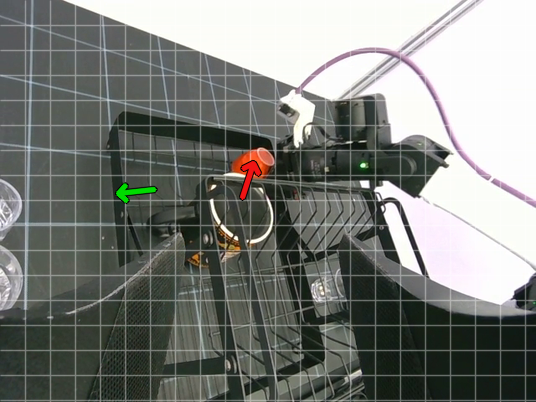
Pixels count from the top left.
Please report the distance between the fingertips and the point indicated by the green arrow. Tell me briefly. 34.9 cm, roughly.
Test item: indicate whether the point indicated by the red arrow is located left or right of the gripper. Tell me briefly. It's left for the point indicated by the red arrow.
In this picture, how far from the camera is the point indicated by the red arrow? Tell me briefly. Roughly 54.2 cm from the viewpoint.
